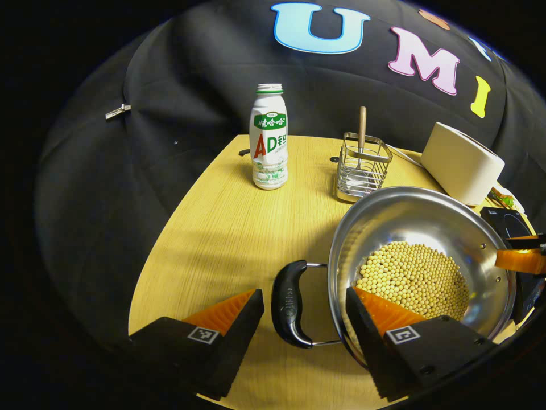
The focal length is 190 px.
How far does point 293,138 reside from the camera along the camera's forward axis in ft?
1.730

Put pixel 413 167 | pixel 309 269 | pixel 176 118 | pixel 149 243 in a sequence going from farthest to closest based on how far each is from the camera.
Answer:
1. pixel 149 243
2. pixel 176 118
3. pixel 413 167
4. pixel 309 269

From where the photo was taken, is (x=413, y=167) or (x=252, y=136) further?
(x=413, y=167)

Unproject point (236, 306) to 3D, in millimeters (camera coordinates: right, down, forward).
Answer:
(-30, 82, 111)

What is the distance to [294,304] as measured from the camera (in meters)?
0.109

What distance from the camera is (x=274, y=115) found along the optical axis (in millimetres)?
233

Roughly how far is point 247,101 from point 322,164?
36.2cm

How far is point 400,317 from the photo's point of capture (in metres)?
0.071

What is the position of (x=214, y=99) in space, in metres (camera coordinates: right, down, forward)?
(-0.210, -0.390, 0.487)

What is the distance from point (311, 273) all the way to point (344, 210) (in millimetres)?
135

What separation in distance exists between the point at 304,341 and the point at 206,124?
0.673m

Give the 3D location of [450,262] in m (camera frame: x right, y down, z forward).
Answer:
(0.257, 0.098, 0.159)

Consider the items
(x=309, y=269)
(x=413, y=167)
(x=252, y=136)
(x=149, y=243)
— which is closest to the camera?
(x=309, y=269)

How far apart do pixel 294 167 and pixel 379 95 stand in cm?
46.8

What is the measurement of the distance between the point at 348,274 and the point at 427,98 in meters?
0.776

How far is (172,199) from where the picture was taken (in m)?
0.703

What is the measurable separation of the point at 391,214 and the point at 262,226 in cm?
17.9

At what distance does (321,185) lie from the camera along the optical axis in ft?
1.079

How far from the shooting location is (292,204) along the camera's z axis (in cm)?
28.9

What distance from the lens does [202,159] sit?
64.4cm

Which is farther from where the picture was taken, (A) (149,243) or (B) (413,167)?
(A) (149,243)

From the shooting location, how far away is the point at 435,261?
0.170 metres

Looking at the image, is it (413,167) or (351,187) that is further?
(413,167)
